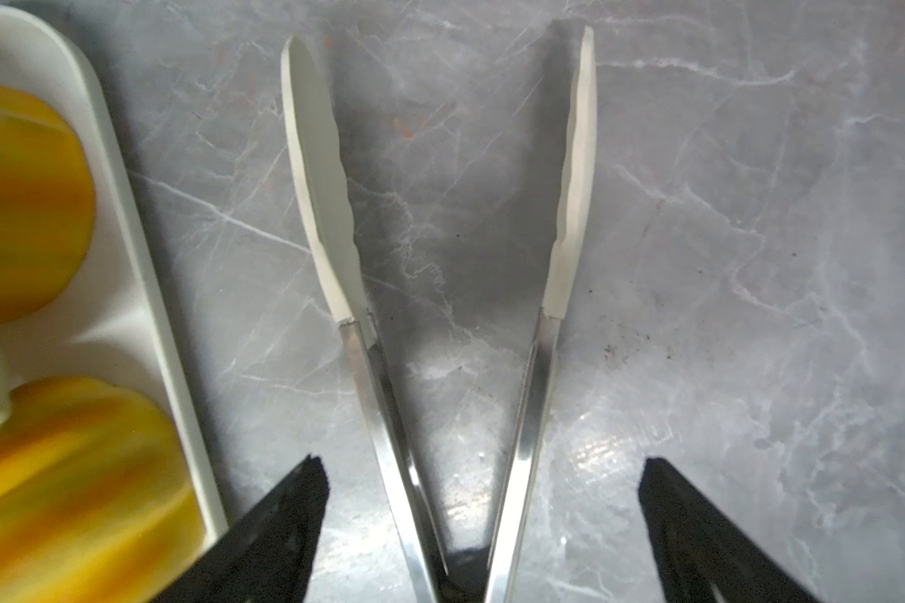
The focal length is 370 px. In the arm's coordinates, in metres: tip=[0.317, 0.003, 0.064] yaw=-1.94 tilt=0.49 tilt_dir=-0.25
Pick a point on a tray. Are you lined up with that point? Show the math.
Tray: at (101, 332)
Going straight down, the gripper lands at: (485, 406)
Error right in the image ~ -0.154 m
Error up in the image ~ 0.028 m
Image right, in the arm's axes = (cos(yaw), sin(yaw)) = (cos(-1.94), sin(-1.94)) = (-0.361, -0.933)
Image up, in the arm's axes = (-sin(yaw), cos(yaw)) = (0.933, -0.361)
Move = error right * image right + error up * image up = -0.154 * (-0.361, -0.933) + 0.028 * (0.933, -0.361) = (0.082, 0.134) m
Goal = tip + move = (0.317, 0.003) + (0.082, 0.134) = (0.399, 0.137) m
Distance to move = sqrt(0.082**2 + 0.134**2) = 0.157 m
Lined up (within 0.02 m)? 0.157 >= 0.02, so no
